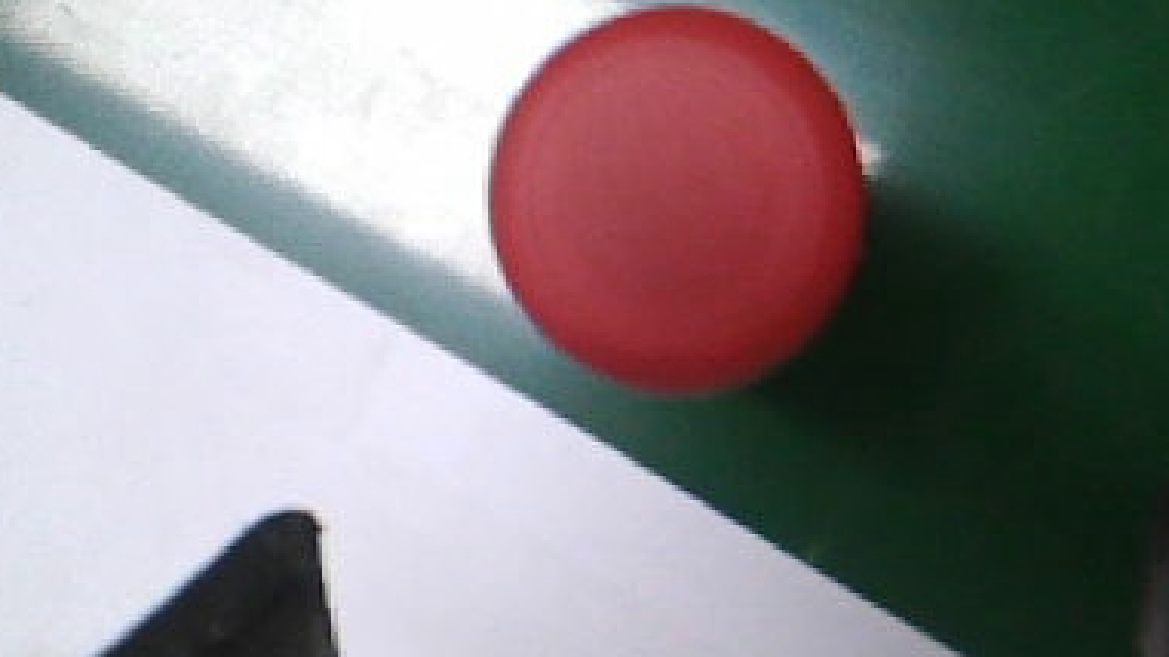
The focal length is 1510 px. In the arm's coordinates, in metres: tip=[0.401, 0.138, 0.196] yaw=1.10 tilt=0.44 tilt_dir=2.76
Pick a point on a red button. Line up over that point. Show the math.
Red button: pixel (682, 201)
Spot straight below the gripper: (795, 480)
Gap right in the image ≈ -0.007 m
Gap up in the image ≈ 0.034 m
Image right, in the arm's axes = (cos(yaw), sin(yaw)) = (cos(1.10), sin(1.10)) = (0.454, 0.891)
Image up, in the arm's axes = (-sin(yaw), cos(yaw)) = (-0.891, 0.454)
Move = gap right × image right + gap up × image up = -0.007 × (0.454, 0.891) + 0.034 × (-0.891, 0.454) = (-0.033, 0.009) m
Goal = tip + move = (0.401, 0.138) + (-0.033, 0.009) = (0.368, 0.147) m
Length of the move = √((-0.033)² + 0.009²) = 0.034 m
Lined up before the move (within 0.02 m)? 0.034 ≥ 0.02, so no
